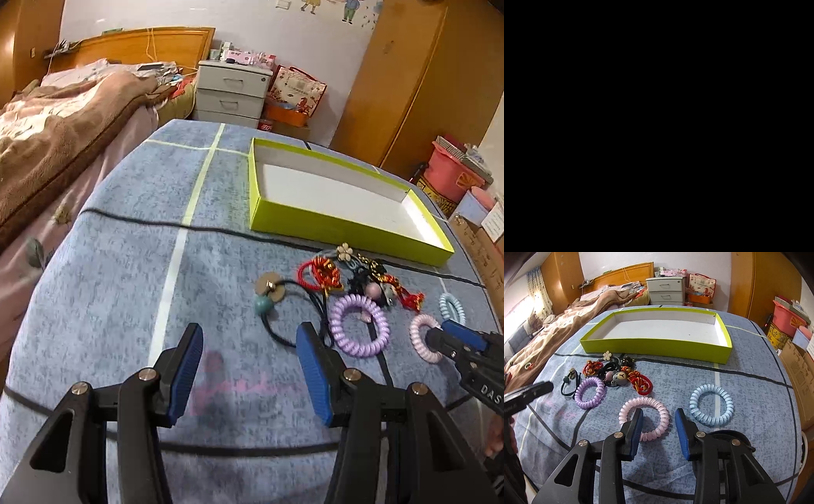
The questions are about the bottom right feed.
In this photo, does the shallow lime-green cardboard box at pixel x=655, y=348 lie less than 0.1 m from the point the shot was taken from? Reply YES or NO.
NO
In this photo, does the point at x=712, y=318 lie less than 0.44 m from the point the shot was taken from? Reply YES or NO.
YES
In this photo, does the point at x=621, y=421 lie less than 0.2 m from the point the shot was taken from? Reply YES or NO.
YES
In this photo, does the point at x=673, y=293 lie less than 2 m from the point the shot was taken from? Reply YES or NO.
YES
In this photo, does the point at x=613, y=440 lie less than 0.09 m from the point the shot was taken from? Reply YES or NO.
YES
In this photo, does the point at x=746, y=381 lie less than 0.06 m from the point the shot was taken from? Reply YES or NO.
NO
